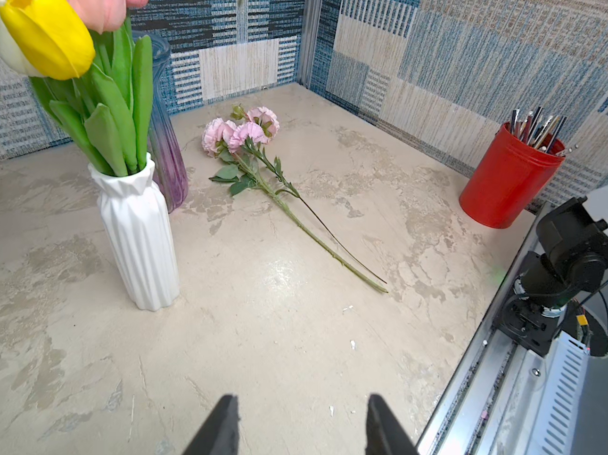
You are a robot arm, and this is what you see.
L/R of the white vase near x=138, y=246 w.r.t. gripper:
left
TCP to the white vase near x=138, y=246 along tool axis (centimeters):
21
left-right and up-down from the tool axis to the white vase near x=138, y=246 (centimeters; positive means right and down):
(-16, 6)
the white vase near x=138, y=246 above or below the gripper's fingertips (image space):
above
